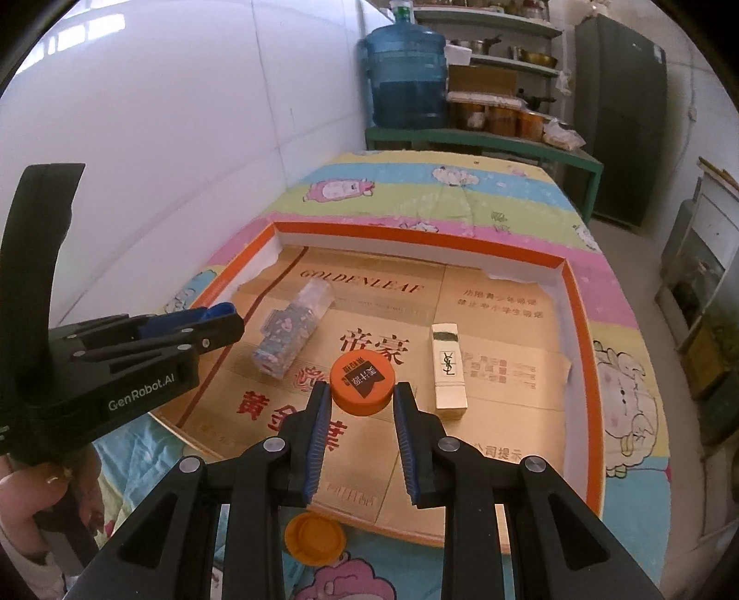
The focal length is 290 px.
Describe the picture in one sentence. A black gripper holds a round orange object over a shallow cardboard box with a few small items in it, on a table with a colourful cartoon tablecloth, while a hand holds another black gripper at the left.
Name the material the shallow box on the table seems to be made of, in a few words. Brown cardboard
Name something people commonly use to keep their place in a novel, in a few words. A bookmark
Work out whether the orange cap near (364,381) or the green bench near (480,138) is the more distant one. green bench
How far is the logo near (449,369) from where the picture was taken in centimetres? Just the number. 16.0
Let me know the depth of pixel (487,336). (in centimetres) Just the number. 19.5
what depth is pixel (336,532) at
(in centimetres) Just the number. 11.3
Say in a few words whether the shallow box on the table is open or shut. Open, with no lid on
